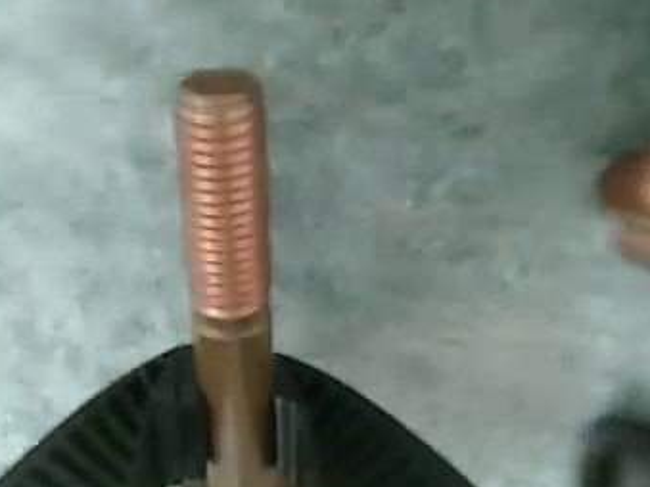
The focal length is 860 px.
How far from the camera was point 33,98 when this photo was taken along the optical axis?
114mm

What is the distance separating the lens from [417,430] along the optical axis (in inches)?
6.02

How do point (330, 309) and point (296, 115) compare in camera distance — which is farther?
point (330, 309)

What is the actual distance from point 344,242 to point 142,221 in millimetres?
30

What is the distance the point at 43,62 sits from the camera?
0.11 metres

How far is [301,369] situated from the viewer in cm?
12.5

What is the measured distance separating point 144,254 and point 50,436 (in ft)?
0.11

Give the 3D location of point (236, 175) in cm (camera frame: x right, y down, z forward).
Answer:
(-1.0, -0.8, 9.5)

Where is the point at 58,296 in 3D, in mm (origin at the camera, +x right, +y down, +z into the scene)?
(-42, 8, 135)

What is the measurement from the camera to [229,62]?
0.11m

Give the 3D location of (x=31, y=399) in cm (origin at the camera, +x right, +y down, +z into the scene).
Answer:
(-5.1, 2.7, 15.0)

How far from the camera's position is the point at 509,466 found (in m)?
0.16

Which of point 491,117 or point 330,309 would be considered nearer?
point 491,117

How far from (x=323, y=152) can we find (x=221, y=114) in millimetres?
31

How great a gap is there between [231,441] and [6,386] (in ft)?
0.17

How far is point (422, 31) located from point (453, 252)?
0.117ft

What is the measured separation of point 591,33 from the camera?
0.11 m

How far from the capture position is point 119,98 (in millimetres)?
114

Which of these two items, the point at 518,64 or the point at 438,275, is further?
the point at 438,275

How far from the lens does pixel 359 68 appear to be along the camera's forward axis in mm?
111

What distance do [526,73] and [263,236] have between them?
40mm
